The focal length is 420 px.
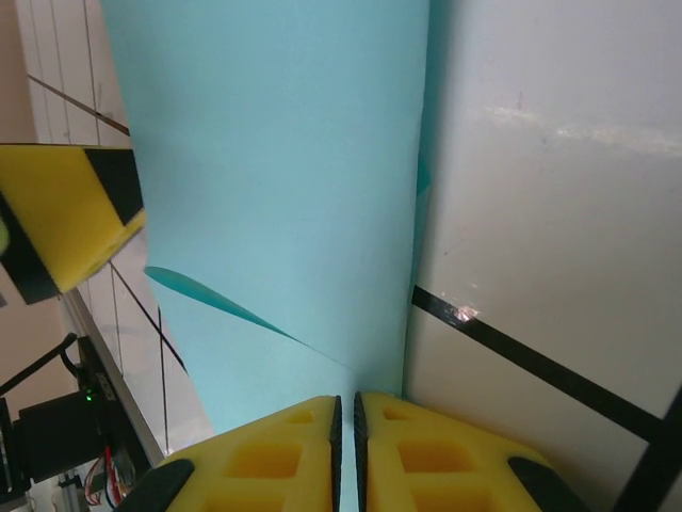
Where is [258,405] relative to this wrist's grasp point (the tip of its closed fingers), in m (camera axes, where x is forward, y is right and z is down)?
(0.049, -0.030, 0.015)

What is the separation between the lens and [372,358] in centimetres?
9.2

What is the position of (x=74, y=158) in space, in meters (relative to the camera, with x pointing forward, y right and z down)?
(0.142, -0.091, -0.035)

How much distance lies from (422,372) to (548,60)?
0.058 m

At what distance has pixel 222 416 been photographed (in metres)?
0.173

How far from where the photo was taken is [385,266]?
83 mm

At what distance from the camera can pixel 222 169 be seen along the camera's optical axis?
0.118 m

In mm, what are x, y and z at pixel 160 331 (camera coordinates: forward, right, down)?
(227, -98, 38)

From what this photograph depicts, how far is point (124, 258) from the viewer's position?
260mm

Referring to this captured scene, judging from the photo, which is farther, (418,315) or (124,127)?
(124,127)

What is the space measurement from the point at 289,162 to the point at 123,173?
7.9 centimetres

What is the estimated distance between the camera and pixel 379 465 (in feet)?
0.203

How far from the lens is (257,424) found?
75mm

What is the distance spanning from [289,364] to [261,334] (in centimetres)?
1.4

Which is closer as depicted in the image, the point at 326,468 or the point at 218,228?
the point at 326,468

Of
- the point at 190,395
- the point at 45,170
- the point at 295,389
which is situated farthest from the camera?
the point at 190,395

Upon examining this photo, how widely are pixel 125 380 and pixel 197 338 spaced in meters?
0.210

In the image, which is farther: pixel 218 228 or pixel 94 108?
pixel 94 108

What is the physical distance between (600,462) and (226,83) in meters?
0.112

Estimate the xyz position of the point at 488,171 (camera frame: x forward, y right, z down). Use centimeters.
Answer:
(6.6, 2.3, -1.4)

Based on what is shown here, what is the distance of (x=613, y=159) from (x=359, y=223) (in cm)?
4.5

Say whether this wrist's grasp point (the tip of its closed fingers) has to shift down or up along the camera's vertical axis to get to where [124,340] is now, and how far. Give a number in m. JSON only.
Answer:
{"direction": "down", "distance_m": 0.025}

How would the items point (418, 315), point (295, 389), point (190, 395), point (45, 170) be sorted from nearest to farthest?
point (418, 315), point (295, 389), point (45, 170), point (190, 395)

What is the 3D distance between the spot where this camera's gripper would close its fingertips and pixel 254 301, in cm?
4.7

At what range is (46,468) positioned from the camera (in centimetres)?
33.4

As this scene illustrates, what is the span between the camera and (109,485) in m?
0.373

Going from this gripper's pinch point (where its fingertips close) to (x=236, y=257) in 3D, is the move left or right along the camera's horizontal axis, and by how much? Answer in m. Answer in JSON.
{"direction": "left", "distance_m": 0.033}
